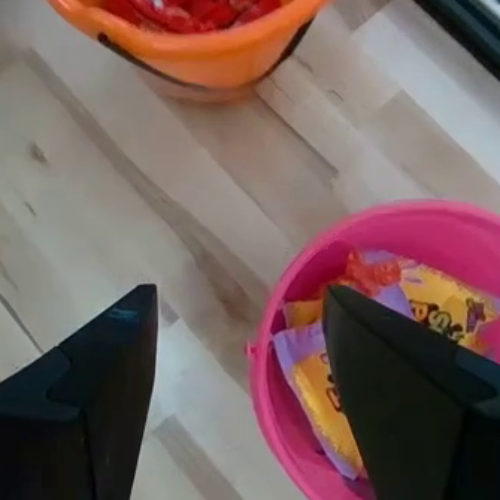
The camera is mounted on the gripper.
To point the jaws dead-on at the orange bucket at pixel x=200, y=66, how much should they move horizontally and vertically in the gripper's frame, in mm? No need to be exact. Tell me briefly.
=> Go 14 millimetres left and 47 millimetres up.
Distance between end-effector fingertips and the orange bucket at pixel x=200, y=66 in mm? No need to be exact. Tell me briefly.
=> 145 millimetres, roughly.
